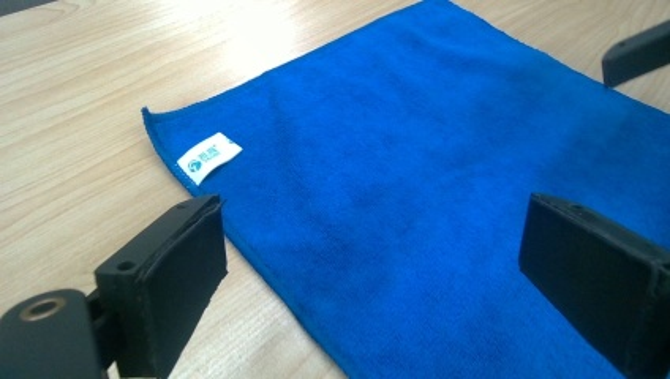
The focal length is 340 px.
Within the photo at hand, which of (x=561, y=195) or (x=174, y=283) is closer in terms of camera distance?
(x=174, y=283)

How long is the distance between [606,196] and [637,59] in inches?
3.27

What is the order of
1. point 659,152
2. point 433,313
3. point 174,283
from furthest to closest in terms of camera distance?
point 659,152
point 433,313
point 174,283

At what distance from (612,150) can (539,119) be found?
0.052 m

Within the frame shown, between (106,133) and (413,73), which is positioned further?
(413,73)

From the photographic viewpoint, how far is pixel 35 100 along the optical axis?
22.0 cm

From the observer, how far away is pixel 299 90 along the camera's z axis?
0.244m

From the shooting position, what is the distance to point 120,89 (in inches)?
9.14

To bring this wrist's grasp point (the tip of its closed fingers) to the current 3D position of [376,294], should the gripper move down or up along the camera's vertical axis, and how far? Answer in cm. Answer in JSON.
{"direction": "down", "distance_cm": 4.6}

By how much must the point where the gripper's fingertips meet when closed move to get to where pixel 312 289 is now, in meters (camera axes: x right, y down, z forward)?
(-0.021, 0.043, 0.055)

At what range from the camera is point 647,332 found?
0.205 feet

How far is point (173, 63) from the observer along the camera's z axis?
0.250m

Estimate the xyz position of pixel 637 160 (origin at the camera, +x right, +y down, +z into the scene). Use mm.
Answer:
(209, -20, 234)

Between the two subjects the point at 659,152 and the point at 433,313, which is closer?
the point at 433,313

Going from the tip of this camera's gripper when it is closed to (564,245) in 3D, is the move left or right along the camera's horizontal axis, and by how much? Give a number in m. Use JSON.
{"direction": "right", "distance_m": 0.044}

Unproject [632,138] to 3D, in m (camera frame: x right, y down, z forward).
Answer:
(0.216, -0.037, 0.245)

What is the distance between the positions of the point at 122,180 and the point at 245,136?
0.074m

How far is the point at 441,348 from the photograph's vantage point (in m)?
0.158

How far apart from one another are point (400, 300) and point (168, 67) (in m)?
0.225

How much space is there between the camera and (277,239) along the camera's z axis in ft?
0.593

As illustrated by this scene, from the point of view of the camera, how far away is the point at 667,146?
9.53 inches

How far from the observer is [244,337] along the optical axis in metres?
0.155

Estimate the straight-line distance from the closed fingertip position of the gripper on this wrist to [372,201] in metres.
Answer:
0.086

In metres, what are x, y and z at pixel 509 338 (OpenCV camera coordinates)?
(0.084, 0.072, 0.163)

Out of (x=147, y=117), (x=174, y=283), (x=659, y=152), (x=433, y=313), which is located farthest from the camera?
(x=659, y=152)

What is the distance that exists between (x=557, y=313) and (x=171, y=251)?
0.607 feet
